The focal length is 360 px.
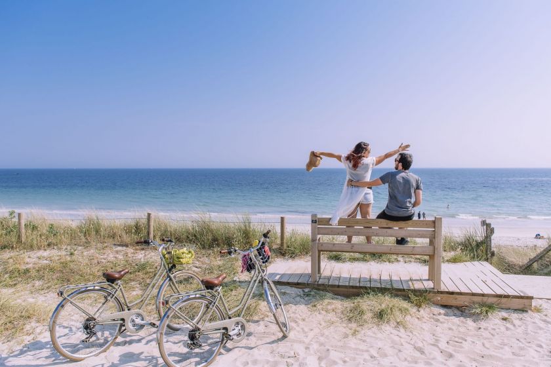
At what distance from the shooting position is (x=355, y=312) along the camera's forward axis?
471cm

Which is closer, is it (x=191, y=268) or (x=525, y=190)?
(x=191, y=268)

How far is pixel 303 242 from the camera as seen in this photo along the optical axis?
321 inches

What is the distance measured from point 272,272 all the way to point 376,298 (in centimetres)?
185

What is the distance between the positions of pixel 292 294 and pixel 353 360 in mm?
1823

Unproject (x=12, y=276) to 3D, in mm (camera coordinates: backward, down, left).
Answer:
(-6301, 1622, 4559)

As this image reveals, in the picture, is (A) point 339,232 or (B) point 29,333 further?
(A) point 339,232

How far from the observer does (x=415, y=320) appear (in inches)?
182

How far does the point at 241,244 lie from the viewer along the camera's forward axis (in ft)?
28.5

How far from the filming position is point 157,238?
925 centimetres

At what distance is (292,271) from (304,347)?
7.33ft

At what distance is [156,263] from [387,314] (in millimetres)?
4569

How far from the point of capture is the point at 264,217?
66.3 feet

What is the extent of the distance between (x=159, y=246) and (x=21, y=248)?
247 inches

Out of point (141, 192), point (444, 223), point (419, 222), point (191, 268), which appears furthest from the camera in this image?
point (141, 192)

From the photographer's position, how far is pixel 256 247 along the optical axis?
398 cm

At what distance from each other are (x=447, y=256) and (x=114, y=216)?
58.9 feet

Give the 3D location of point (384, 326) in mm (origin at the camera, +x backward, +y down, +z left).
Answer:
(-4434, 1742, -1334)

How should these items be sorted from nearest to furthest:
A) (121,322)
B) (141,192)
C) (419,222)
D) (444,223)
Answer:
(121,322), (419,222), (444,223), (141,192)

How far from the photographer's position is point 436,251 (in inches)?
198

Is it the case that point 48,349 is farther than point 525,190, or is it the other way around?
point 525,190

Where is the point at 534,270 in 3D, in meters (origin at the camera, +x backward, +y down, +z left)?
(-7.78, 1.86, -5.54)

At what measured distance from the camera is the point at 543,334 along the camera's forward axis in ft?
14.2
